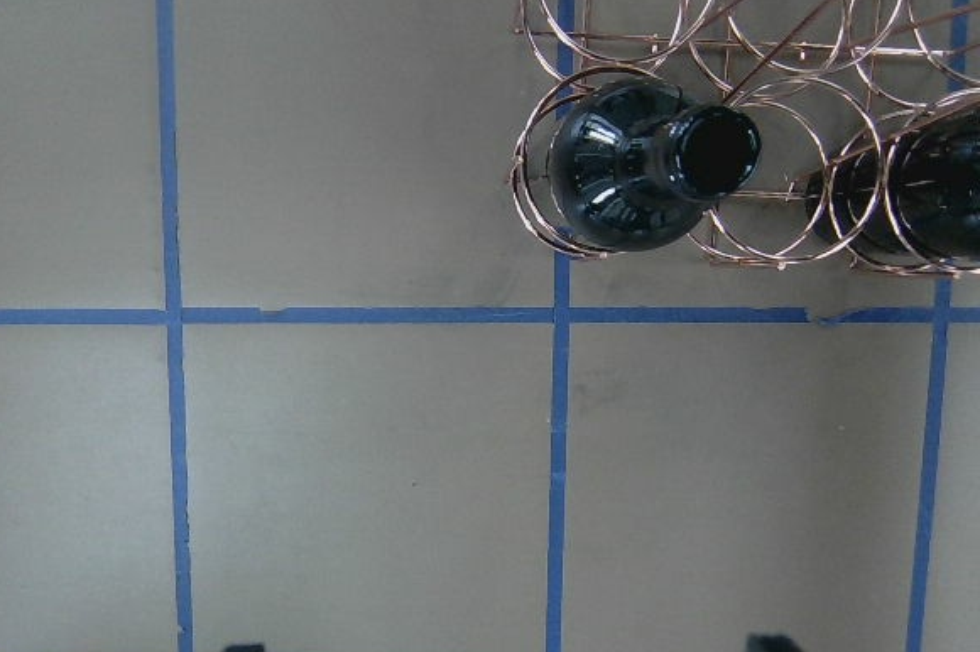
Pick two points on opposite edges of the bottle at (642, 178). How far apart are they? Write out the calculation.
Physical span ≈ 6.8 cm
Edge pixels: (614, 250), (678, 90)
Apparent span = √((678 − 614)² + (250 − 90)²) = 172 px
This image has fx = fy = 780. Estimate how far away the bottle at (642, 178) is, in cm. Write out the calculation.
Depth = focal length × physical span ÷ apparent span = 780 × 6.8 ÷ 172 = 30.8 cm
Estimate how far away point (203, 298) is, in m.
0.489
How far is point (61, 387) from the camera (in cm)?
49.7
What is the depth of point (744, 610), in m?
0.508
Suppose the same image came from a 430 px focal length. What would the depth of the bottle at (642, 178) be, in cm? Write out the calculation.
Depth = focal length × physical span ÷ apparent span = 430 × 6.8 ÷ 172 = 17.0 cm
